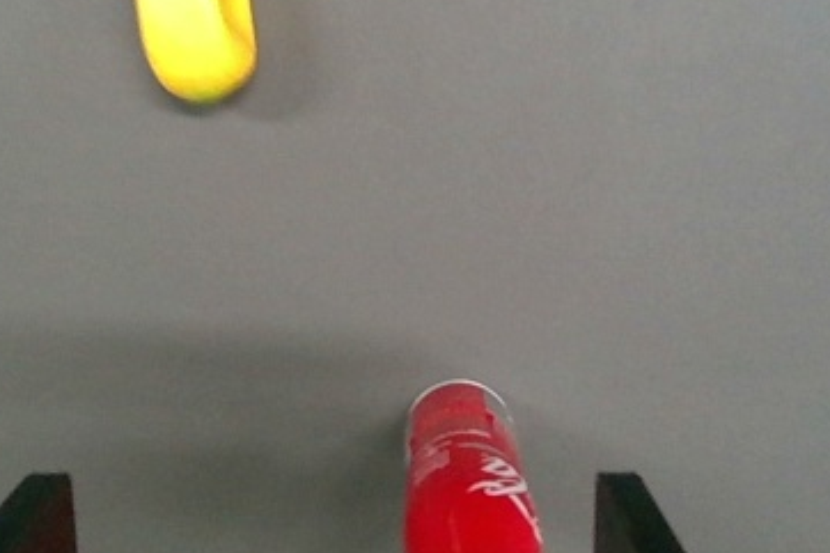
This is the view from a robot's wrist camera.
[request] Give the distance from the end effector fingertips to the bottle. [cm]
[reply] 15.4 cm.
